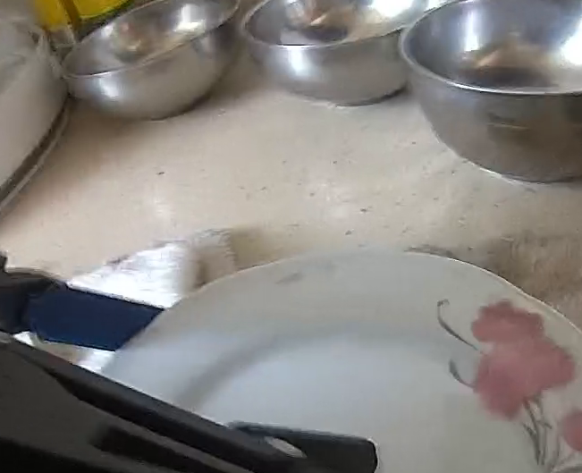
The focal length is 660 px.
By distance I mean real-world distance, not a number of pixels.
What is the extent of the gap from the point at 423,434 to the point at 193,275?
11.0cm

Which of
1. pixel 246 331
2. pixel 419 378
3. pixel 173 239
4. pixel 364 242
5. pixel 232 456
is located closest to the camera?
pixel 232 456

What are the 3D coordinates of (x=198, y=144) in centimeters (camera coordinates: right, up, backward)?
(-5.1, 5.2, -36.7)

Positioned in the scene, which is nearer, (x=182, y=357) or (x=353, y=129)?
(x=182, y=357)

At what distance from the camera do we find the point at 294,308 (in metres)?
0.224

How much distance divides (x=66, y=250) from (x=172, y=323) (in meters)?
0.129

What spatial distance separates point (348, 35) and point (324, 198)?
0.120m

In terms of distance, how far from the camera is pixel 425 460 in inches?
6.89

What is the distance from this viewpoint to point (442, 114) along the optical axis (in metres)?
0.254

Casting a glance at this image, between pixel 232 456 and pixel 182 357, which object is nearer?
pixel 232 456

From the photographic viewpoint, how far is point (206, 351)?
217mm

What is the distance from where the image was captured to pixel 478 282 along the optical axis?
0.212m

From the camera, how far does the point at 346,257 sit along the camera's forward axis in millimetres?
232

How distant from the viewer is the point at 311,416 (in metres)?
0.195

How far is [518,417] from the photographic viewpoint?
0.175 m

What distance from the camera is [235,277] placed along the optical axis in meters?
0.233

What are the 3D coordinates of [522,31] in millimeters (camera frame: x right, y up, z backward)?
(102, 99, -286)

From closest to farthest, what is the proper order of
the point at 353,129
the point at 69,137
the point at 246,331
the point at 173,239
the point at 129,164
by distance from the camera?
the point at 246,331, the point at 173,239, the point at 353,129, the point at 129,164, the point at 69,137

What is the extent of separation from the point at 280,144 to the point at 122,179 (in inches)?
3.53

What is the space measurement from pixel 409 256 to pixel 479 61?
0.385 feet

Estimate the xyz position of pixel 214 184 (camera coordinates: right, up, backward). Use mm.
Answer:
(-38, 26, -331)

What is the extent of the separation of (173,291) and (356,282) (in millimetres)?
67
